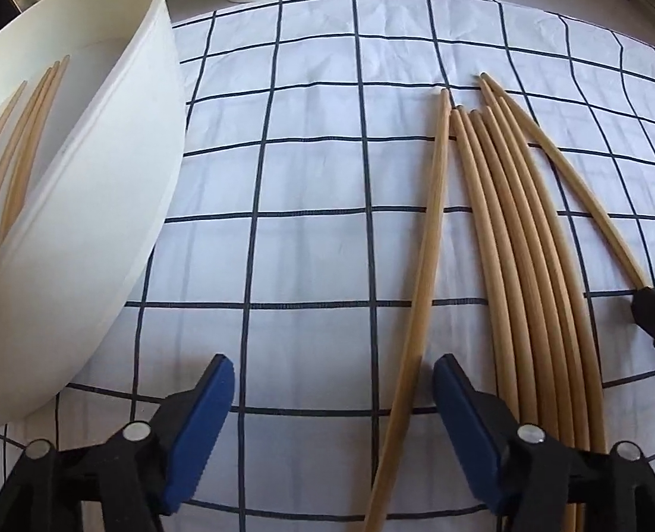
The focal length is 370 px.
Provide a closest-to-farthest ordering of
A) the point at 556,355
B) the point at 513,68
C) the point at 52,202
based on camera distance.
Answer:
the point at 52,202
the point at 556,355
the point at 513,68

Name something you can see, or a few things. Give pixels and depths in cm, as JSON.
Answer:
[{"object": "white oval bin", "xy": [35, 201], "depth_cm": 6.5}, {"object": "checked cloth", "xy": [309, 238], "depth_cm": 14.4}]

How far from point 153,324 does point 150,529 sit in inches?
4.00

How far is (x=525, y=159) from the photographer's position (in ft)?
0.490

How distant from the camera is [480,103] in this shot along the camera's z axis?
0.166m

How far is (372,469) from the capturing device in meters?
0.111

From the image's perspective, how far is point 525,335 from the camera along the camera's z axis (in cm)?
11.9

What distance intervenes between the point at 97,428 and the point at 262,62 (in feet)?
0.677

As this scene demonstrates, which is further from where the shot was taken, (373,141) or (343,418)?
(373,141)

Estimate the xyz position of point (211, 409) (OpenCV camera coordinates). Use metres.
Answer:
(-0.032, 0.040, 0.093)

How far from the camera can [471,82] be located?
17.2 centimetres

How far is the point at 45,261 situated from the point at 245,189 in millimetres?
95

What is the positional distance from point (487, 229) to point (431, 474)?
0.313 feet

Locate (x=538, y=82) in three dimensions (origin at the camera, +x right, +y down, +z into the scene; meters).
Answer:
(0.126, -0.110, 0.171)

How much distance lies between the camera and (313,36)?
0.609 ft

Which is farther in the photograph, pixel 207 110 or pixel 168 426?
pixel 207 110

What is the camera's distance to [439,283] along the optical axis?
0.132 metres

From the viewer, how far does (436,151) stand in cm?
15.3
